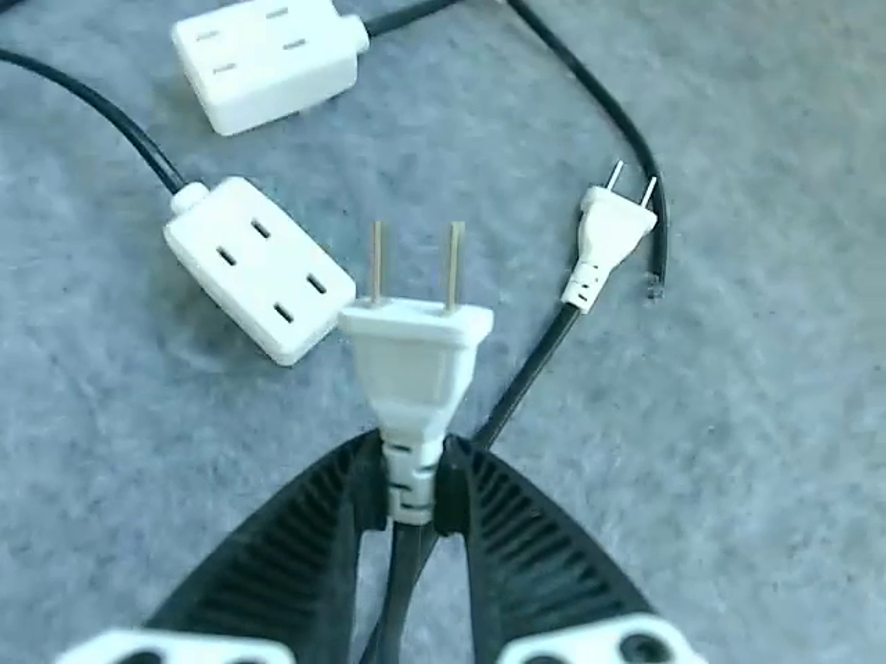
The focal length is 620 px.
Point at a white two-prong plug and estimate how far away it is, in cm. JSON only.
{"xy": [413, 345], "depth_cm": 10.5}
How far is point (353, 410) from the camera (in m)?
0.184
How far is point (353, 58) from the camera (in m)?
0.198
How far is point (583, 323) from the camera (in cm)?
20.2
